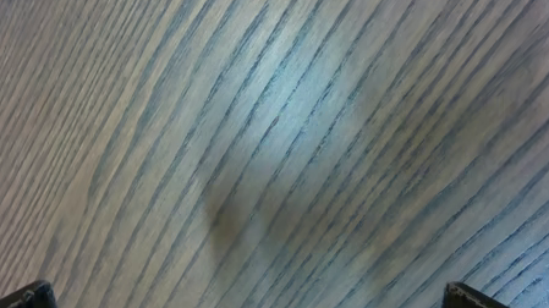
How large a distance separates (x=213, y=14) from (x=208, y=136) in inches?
2.03

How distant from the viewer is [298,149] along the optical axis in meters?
0.164

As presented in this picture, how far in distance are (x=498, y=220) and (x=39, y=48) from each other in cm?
21.4

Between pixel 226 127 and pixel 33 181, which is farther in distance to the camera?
pixel 33 181

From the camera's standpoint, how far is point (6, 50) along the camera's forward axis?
0.189m

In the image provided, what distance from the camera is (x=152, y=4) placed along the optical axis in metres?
0.171

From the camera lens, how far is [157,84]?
17.4 cm

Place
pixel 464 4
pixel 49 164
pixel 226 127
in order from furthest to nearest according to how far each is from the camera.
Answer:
pixel 49 164 → pixel 226 127 → pixel 464 4

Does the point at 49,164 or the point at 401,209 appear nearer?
the point at 401,209

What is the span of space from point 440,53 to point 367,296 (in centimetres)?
9.9

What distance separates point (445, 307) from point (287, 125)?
3.57 inches

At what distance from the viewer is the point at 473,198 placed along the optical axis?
153mm

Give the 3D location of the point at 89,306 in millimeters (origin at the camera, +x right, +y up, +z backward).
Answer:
(-94, -78, -195)

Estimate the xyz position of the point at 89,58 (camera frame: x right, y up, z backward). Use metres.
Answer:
(-0.087, 0.045, -0.180)

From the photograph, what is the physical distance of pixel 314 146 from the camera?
163 mm

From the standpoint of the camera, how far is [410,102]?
6.06 inches

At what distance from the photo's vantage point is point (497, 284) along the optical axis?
15.4 centimetres

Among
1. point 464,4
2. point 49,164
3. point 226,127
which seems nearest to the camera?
point 464,4

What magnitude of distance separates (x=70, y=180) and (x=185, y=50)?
0.286ft

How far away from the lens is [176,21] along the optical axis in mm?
169

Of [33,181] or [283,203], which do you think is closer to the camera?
[283,203]

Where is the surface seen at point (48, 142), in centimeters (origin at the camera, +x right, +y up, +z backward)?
(-11.3, 0.6, -19.0)

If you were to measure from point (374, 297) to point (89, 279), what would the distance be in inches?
5.40
